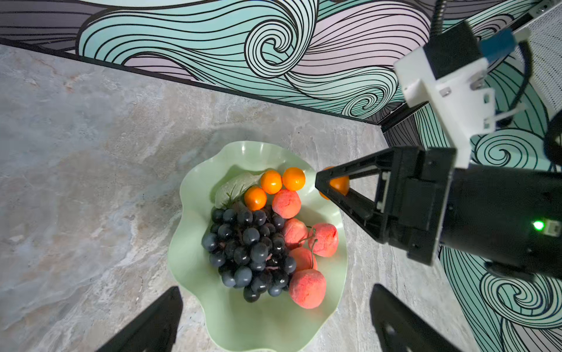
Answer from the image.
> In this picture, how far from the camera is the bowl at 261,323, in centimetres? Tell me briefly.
Measured from the camera, the bowl at 261,323 is 20.3 centimetres away.
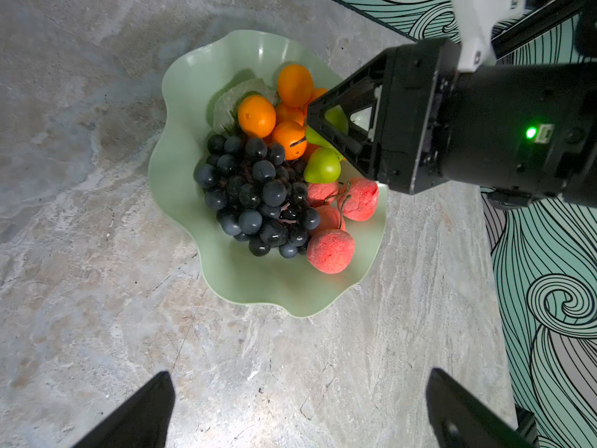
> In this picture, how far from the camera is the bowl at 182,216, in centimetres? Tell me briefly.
Measured from the camera, the bowl at 182,216 is 18.0 centimetres away.
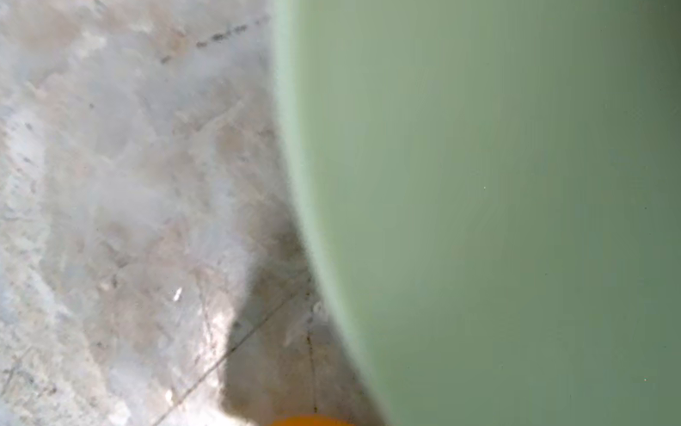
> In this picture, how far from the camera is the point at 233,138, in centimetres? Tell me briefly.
Measured from the camera, the point at 233,138 is 9.3 centimetres away.
